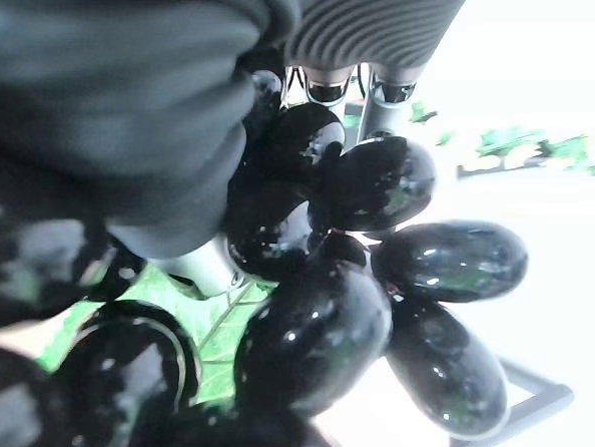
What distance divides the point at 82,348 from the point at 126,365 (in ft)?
0.038

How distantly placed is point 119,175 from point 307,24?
55mm

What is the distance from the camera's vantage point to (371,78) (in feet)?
0.389

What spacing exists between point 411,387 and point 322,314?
0.039 metres

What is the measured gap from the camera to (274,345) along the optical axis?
0.071 meters

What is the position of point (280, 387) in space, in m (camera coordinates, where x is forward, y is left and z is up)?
(0.070, 0.004, -0.037)

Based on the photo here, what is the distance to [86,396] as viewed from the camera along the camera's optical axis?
0.062 metres

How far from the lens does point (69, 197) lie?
1.99 inches

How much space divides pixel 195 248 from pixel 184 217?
0.035 feet

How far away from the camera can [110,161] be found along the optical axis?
1.99 inches

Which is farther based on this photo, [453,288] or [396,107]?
[396,107]

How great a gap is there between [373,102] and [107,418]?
12.6cm

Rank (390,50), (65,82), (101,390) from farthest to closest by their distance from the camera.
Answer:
(390,50)
(101,390)
(65,82)

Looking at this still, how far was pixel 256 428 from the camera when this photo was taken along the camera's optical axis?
0.064 metres

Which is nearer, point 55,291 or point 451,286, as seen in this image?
point 55,291

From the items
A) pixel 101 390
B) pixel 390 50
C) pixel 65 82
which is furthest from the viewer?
pixel 390 50

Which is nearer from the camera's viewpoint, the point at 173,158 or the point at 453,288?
the point at 173,158

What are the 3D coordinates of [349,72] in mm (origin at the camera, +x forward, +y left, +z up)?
(123, -19, 56)

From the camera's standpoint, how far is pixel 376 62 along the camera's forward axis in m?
0.095

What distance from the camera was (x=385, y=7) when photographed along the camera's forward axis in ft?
0.246

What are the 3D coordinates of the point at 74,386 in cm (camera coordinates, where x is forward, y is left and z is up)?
(6.3, 4.7, -3.5)

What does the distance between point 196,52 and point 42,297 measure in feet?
0.149

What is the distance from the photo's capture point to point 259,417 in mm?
67
